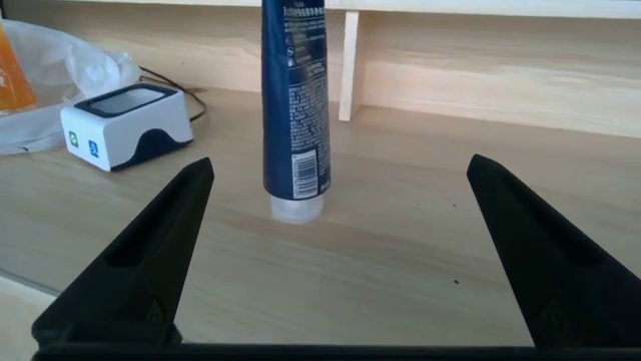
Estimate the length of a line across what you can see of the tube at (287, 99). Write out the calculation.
Physical size ≈ 4.7 cm
Opposite edges: (263, 100), (328, 99)
Apparent size = √((328 - 263)² + (100 - 99)²) = 65 px
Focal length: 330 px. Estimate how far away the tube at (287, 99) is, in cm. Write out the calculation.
Distance = focal length × physical size / apparent size = 330 × 4.7 / 65 = 23.9 cm
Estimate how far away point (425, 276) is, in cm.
23.0
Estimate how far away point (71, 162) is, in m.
0.361
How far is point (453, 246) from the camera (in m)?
0.260
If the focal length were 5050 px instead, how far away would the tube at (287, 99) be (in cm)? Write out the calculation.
Distance = focal length × physical size / apparent size = 5050 × 4.7 / 65 = 365.2 cm
